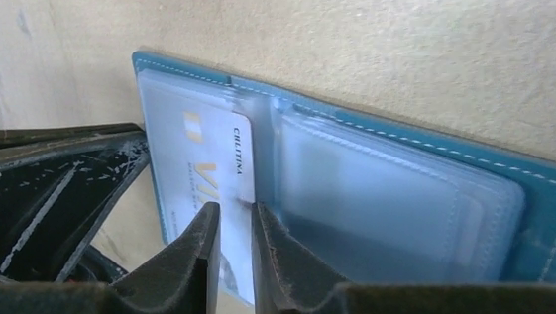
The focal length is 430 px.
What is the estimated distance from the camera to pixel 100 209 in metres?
0.176

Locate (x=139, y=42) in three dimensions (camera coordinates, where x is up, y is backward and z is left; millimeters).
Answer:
(48, -175, 58)

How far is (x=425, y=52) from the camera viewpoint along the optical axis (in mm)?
101

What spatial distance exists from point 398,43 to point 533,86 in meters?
0.030

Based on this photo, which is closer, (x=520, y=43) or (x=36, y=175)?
(x=520, y=43)

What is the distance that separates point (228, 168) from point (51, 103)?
18.1 centimetres

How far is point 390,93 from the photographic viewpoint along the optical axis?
111 mm

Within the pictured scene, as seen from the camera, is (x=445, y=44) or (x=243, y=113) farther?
(x=243, y=113)

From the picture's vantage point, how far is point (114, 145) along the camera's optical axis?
17.2cm

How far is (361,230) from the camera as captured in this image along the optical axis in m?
0.132

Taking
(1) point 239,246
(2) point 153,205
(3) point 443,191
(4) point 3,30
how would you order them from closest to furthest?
1. (3) point 443,191
2. (1) point 239,246
3. (2) point 153,205
4. (4) point 3,30

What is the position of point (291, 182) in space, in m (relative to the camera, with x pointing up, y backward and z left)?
(-0.009, -0.143, -0.004)

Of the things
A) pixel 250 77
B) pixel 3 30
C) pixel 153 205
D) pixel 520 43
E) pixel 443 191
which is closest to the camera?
pixel 520 43

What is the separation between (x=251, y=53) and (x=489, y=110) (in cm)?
7.1

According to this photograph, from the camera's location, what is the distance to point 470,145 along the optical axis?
102 millimetres

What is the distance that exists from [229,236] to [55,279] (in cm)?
7.6

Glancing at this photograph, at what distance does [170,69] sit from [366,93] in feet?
0.270

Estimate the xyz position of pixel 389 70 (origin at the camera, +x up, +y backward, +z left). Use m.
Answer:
(0.021, -0.109, -0.027)

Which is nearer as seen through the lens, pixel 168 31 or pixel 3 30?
pixel 168 31

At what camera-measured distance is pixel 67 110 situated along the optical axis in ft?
0.841

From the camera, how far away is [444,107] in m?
0.104

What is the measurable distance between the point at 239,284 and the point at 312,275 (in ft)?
0.312

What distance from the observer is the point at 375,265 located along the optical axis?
13.4 centimetres
